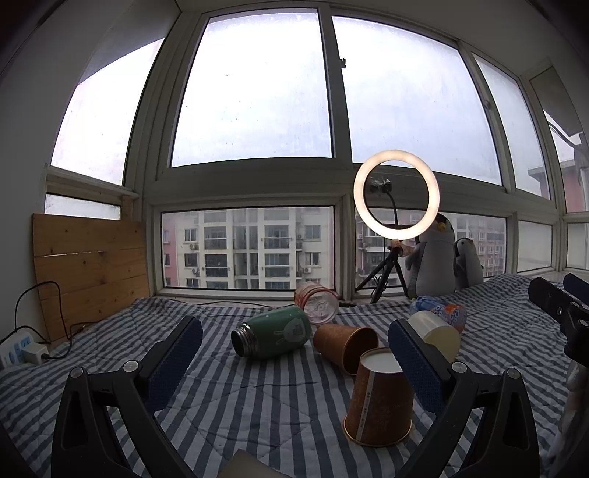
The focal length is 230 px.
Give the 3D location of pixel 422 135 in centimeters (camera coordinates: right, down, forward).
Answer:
(52.4, -47.4, 74.2)

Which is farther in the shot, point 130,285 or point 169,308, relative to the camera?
point 130,285

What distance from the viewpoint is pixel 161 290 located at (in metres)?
0.74

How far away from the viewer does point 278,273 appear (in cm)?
78.1

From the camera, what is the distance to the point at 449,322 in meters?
0.33

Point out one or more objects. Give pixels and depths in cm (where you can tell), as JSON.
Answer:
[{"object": "pink clear bottle", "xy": [317, 302]}, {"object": "power strip", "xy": [18, 349]}, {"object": "green flask", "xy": [274, 331], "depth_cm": 33.5}, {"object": "blanket", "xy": [258, 405], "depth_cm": 22.1}, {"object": "brown paper cup", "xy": [379, 399], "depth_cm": 15.1}, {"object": "cream cup", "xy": [436, 331], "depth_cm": 25.7}]

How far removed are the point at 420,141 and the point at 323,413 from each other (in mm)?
952

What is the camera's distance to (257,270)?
779 mm

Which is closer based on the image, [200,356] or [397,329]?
[397,329]

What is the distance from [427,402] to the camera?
6.1 cm

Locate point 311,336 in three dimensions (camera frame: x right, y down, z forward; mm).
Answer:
(32, 167, 422)

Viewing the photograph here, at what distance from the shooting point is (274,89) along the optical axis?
69.7 centimetres

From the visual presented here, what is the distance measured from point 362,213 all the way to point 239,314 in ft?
1.48

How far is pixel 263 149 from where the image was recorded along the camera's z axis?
71.1 centimetres

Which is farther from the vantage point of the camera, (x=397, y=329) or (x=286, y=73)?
(x=286, y=73)

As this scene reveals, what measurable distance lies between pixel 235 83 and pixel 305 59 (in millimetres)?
305

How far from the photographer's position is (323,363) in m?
0.32

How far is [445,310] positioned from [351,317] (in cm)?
23.1
